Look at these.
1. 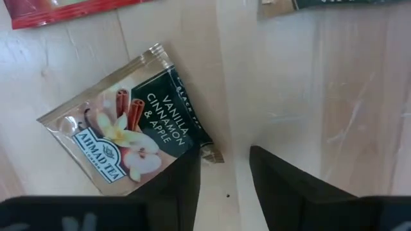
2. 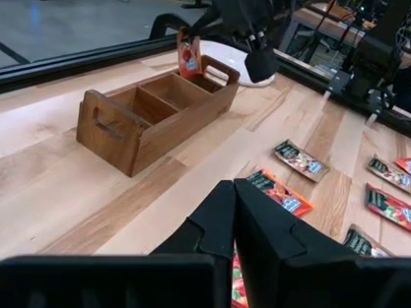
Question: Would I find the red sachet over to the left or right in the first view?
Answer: left

